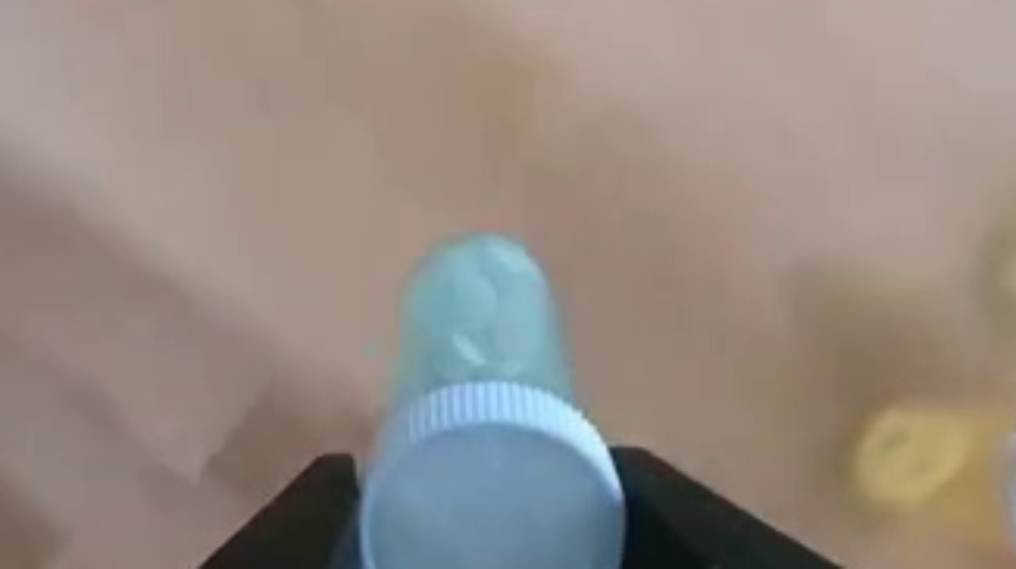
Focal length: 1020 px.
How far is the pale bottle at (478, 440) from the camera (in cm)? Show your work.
Actual size ≈ 2.1 cm
Opposite edges: (376, 440), (601, 440)
Size in pixels = 601 − 376 = 225 px
Distance from the camera = focal length × actual size ÷ size in pixels = 1020 × 2.1 ÷ 225 = 9.5 cm
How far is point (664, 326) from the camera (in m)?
0.199
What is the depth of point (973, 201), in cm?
20.2
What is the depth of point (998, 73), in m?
0.203
